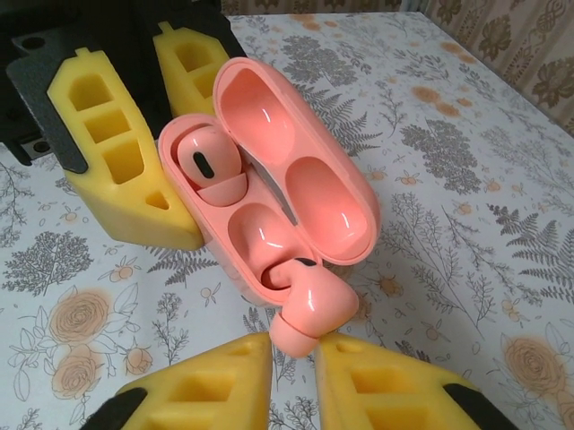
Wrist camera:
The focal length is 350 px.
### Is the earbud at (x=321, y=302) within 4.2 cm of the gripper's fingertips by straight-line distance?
yep

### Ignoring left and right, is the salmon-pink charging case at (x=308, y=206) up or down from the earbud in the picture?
up

